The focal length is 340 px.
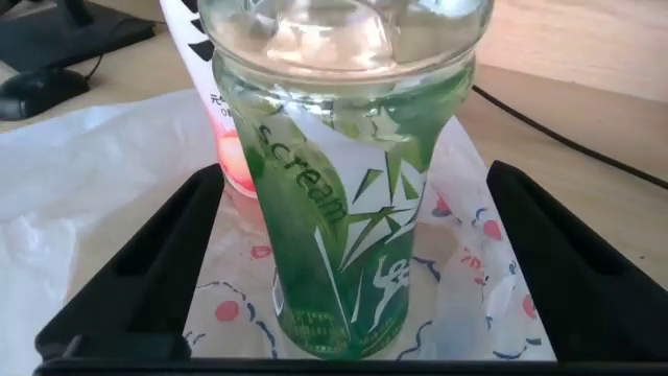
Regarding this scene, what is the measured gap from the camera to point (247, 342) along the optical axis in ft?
0.49

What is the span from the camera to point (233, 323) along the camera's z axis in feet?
0.51

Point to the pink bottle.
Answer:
(214,104)

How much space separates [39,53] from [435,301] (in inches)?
22.19

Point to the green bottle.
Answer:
(350, 209)

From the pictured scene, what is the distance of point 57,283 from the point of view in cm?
17.3

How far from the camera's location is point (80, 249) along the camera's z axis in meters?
0.19

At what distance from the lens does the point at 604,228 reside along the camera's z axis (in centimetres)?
20.5

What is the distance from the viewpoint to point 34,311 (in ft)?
0.53

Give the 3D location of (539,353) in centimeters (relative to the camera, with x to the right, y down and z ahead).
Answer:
(8.5, 6.7, 13.9)

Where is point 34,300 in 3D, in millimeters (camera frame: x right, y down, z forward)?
(-146, 54, 165)

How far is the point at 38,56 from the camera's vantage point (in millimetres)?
435

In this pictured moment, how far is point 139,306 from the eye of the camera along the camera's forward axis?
0.223ft
